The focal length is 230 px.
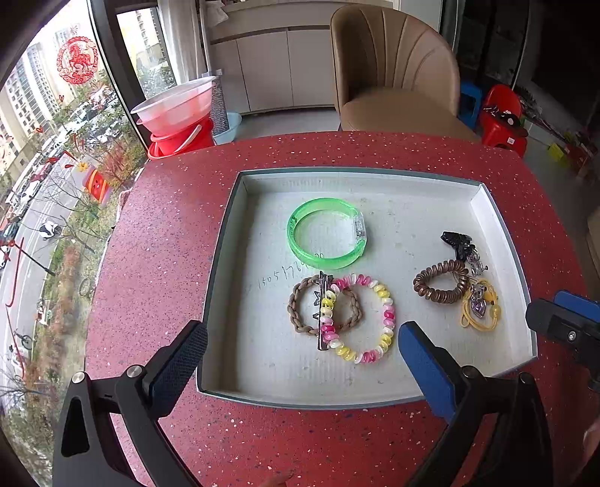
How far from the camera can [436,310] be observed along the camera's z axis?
0.585ft

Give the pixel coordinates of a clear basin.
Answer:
(176, 120)

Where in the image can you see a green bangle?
(325, 233)

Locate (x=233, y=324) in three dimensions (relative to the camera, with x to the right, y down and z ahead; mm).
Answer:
(-59, 58, 184)

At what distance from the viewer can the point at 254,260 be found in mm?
212

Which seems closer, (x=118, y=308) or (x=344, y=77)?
(x=118, y=308)

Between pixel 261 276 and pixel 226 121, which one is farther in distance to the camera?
pixel 226 121

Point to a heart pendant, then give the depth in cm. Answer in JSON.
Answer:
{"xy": [482, 307], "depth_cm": 17.0}

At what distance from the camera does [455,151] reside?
298mm

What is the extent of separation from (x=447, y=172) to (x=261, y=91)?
1.40 metres

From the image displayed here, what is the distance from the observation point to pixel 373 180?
0.761 ft

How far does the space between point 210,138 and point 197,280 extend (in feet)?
3.03

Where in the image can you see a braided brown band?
(300, 326)

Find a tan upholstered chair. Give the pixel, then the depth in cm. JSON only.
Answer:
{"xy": [398, 71], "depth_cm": 65.9}

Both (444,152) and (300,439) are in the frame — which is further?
(444,152)

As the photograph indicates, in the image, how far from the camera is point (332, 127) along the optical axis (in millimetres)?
1268

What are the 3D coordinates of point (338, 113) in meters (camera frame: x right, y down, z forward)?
(0.116, -0.468, 0.648)

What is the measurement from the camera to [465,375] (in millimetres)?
62

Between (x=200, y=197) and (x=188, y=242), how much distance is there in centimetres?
6.7

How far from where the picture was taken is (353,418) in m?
0.14

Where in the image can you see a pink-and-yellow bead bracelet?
(386, 318)

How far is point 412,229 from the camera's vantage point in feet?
0.72

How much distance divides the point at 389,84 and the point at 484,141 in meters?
0.92
